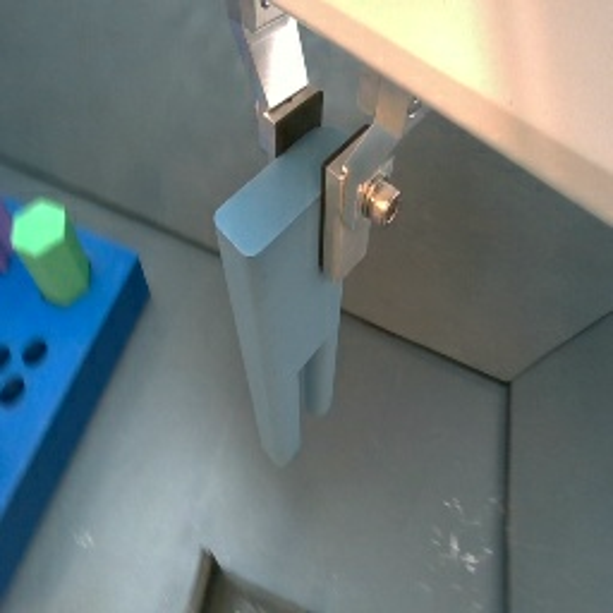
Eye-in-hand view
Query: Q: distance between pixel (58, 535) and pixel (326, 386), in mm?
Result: 233 millimeters.
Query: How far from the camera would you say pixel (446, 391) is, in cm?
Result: 37.0 centimeters.
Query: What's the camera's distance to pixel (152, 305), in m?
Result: 0.379 meters.
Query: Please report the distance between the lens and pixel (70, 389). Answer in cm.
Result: 29.0 centimeters.
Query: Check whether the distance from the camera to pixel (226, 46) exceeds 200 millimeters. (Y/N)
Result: Y.
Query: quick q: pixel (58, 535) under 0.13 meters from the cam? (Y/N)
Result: N.
